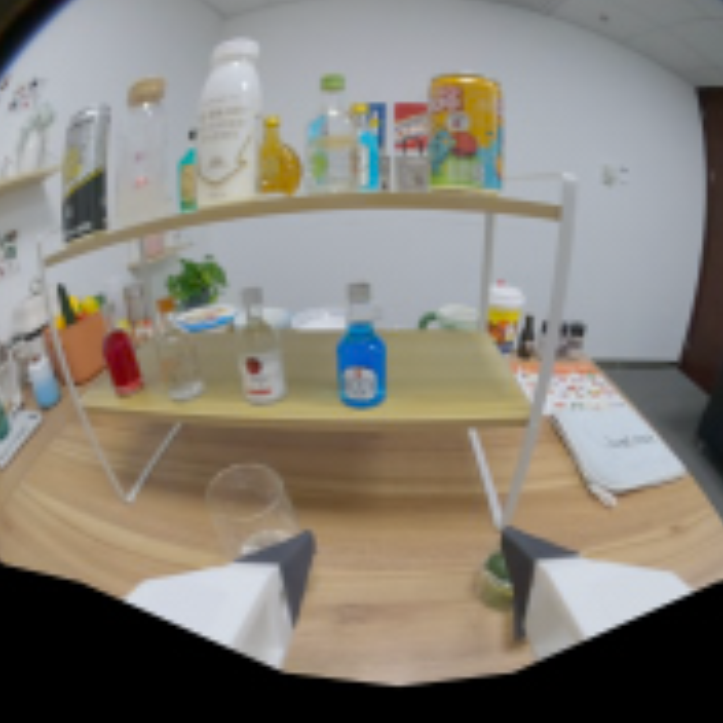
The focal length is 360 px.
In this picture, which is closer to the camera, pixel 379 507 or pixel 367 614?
pixel 367 614

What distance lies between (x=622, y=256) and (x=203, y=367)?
2.493m

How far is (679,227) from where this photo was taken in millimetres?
1658

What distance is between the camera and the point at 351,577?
0.308 m

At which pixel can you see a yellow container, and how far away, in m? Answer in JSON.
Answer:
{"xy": [462, 129], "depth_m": 0.195}

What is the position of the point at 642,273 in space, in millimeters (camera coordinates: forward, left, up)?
(1867, -1928, 630)

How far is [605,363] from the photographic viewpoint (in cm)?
217.4

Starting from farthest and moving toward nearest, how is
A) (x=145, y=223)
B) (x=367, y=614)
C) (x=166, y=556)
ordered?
1. (x=166, y=556)
2. (x=367, y=614)
3. (x=145, y=223)

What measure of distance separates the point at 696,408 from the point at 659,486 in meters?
2.174

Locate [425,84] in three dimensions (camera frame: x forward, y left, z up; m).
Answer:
(1.541, -0.307, 1.566)

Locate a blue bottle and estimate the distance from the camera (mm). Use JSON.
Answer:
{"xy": [363, 367], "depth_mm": 279}

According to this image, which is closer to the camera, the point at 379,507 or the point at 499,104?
the point at 499,104

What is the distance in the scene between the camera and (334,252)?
2.035m

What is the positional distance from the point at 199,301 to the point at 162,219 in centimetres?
134.0

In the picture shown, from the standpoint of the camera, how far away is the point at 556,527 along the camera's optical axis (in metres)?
0.332

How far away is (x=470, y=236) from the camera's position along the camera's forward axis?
1925 millimetres

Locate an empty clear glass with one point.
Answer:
[248, 499]

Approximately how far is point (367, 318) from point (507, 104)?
2.086 metres

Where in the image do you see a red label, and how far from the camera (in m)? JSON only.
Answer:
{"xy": [256, 367], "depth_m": 0.288}

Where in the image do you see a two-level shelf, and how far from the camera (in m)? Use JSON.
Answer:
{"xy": [351, 203], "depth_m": 0.211}

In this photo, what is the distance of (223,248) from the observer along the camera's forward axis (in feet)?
6.772

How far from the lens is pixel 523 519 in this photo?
352 millimetres

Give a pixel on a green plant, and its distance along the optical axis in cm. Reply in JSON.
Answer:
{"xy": [195, 281], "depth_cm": 140.3}
